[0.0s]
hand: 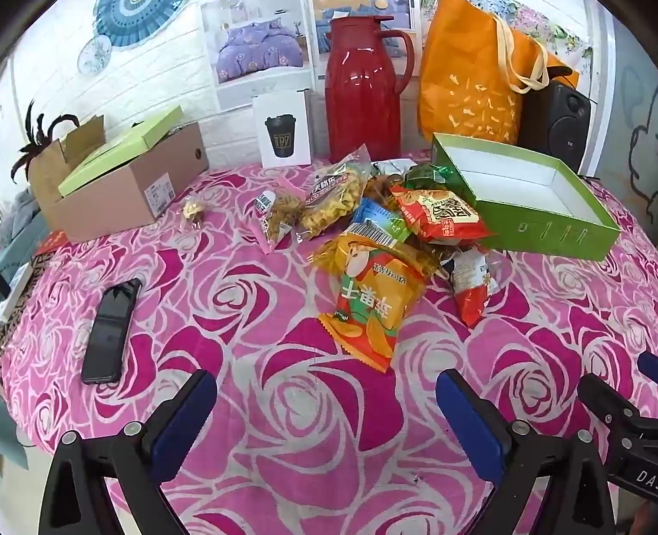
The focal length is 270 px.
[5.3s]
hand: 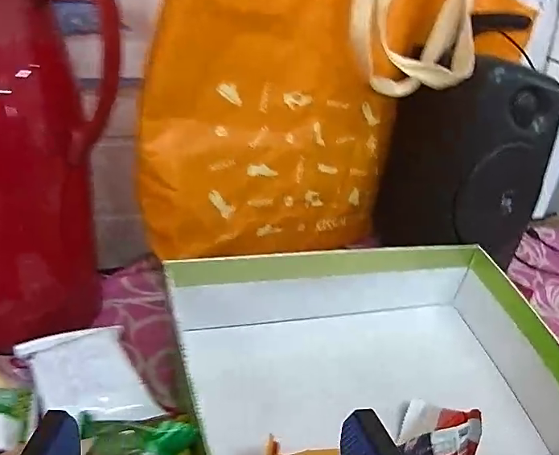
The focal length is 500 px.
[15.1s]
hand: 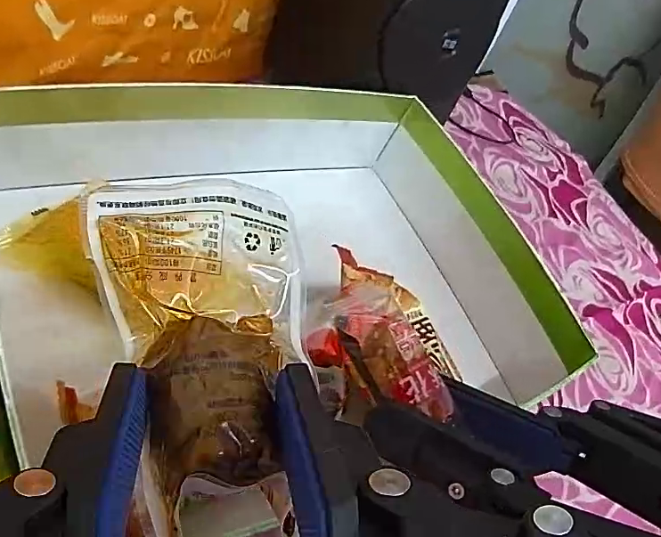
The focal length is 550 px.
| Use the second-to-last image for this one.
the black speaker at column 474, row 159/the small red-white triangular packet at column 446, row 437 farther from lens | the black speaker |
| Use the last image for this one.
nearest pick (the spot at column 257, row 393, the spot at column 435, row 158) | the spot at column 257, row 393 |
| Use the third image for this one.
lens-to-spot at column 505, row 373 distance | 328 millimeters |
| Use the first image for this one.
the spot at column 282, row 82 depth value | 445 millimeters |
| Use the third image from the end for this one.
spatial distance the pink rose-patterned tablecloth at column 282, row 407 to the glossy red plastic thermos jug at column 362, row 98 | 444 millimeters |
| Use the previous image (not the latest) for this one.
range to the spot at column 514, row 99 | 377 millimeters |
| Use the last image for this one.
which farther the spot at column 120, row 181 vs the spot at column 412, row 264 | the spot at column 412, row 264 |
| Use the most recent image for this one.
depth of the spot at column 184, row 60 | 331 millimeters |
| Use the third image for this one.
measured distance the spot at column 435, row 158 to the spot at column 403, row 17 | 94 millimeters |
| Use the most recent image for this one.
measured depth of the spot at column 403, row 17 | 312 millimeters |
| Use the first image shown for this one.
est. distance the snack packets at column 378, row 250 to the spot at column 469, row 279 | 91 millimeters |
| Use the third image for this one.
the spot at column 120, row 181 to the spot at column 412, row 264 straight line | 191 millimeters |
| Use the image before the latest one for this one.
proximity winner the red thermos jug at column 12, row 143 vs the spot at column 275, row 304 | the red thermos jug at column 12, row 143 |
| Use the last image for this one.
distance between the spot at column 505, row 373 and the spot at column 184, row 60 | 286 millimeters |
